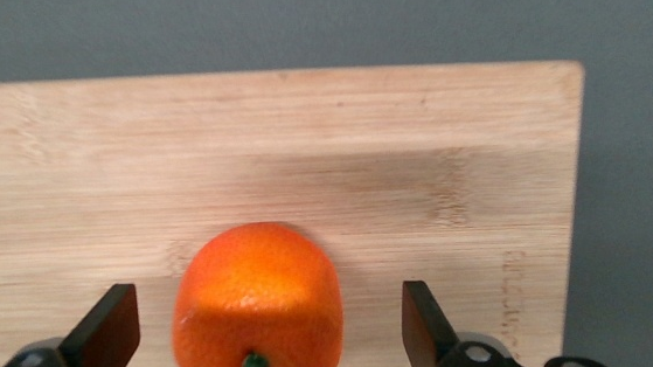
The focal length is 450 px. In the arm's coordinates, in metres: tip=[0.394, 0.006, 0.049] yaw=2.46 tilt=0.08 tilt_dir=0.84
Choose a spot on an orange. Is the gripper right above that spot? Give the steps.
Orange: at (258, 311)
Where the gripper would land: (271, 311)
Error right in the image ~ -0.005 m
Error up in the image ~ 0.004 m
Image right, in the arm's axes = (cos(yaw), sin(yaw)) = (cos(2.46), sin(2.46)) = (-0.777, 0.630)
Image up, in the arm's axes = (-sin(yaw), cos(yaw)) = (-0.630, -0.777)
Move = error right * image right + error up * image up = -0.005 * (-0.777, 0.630) + 0.004 * (-0.630, -0.777) = (0.001, -0.006) m
New position = tip + move = (0.394, 0.006) + (0.001, -0.006) = (0.395, 0.000) m
Distance to move = sqrt(0.001**2 + (-0.006)**2) = 0.006 m
Lined up (within 0.02 m)? 0.006 < 0.02, so yes
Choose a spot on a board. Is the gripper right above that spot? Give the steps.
Board: at (430, 173)
Where the gripper would land: (271, 311)
Error right in the image ~ 0.068 m
Error up in the image ~ 0.040 m
Image right, in the arm's axes = (cos(yaw), sin(yaw)) = (cos(2.46), sin(2.46)) = (-0.777, 0.630)
Image up, in the arm's axes = (-sin(yaw), cos(yaw)) = (-0.630, -0.777)
Move = error right * image right + error up * image up = 0.068 * (-0.777, 0.630) + 0.040 * (-0.630, -0.777) = (-0.078, 0.012) m
New position = tip + move = (0.394, 0.006) + (-0.078, 0.012) = (0.316, 0.018) m
Distance to move = sqrt((-0.078)**2 + 0.012**2) = 0.079 m
Lined up (within 0.02 m)? 0.079 >= 0.02, so no
